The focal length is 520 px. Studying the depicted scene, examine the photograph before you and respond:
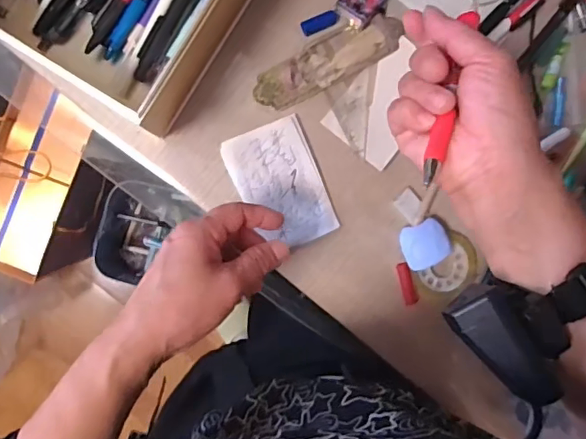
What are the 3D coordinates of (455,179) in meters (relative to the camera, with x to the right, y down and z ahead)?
(0.095, -0.024, 0.304)

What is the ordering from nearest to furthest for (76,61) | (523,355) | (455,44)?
(523,355), (455,44), (76,61)

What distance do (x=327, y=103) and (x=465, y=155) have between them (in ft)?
0.609

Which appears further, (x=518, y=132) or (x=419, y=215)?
(x=419, y=215)

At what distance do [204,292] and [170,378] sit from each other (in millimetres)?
449

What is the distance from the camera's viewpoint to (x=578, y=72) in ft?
1.579

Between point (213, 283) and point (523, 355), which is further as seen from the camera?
point (213, 283)

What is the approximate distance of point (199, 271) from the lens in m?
0.322

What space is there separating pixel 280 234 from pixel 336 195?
0.205 ft

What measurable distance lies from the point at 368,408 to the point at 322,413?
0.032 metres

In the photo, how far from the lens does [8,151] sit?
0.824 meters

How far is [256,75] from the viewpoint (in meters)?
0.454

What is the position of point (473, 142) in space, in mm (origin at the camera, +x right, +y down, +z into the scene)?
(101, -43, 293)

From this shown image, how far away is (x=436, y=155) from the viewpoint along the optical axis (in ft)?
0.984

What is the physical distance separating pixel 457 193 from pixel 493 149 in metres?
0.033

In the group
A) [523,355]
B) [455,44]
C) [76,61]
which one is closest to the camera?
[523,355]

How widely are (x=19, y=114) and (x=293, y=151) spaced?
0.571m

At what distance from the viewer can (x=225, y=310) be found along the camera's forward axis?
32.7 cm

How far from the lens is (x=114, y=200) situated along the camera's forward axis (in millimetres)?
937

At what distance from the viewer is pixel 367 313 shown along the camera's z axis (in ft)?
1.575

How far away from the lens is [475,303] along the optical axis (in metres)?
0.282

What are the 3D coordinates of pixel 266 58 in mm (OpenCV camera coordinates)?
(-24, -141, 455)

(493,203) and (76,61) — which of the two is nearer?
(493,203)
